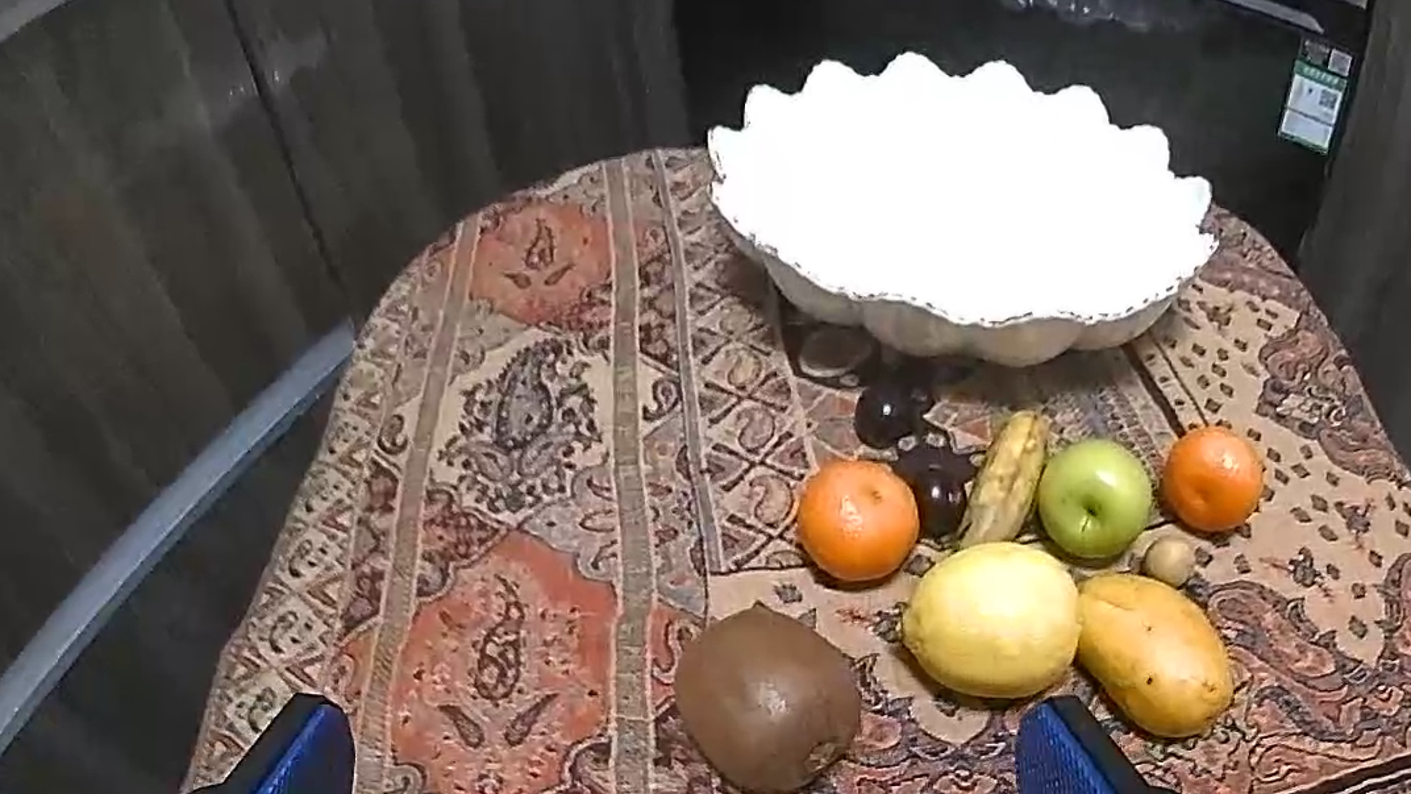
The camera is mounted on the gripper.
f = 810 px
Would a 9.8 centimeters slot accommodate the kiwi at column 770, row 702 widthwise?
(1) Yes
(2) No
(1)
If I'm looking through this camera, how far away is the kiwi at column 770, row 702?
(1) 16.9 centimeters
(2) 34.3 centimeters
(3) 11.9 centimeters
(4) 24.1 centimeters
(4)
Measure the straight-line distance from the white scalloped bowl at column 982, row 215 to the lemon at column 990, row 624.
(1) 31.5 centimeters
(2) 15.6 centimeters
(1)
